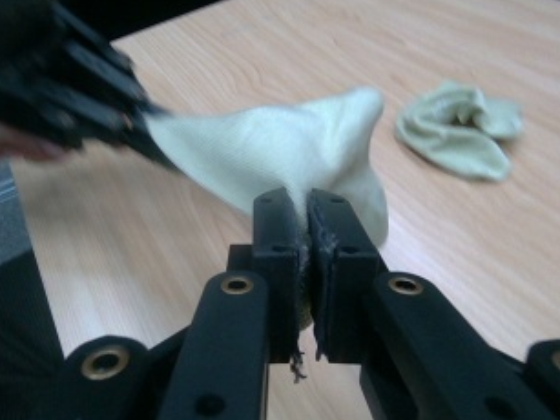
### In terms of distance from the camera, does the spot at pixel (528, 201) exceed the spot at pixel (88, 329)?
Yep

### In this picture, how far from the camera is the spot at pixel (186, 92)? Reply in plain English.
Roughly 394 millimeters from the viewpoint.

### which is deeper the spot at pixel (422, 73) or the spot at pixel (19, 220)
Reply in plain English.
Farther: the spot at pixel (19, 220)

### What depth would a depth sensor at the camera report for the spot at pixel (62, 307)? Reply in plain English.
Looks like 251 millimeters.

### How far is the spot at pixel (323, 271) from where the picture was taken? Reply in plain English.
About 82 millimeters from the camera.

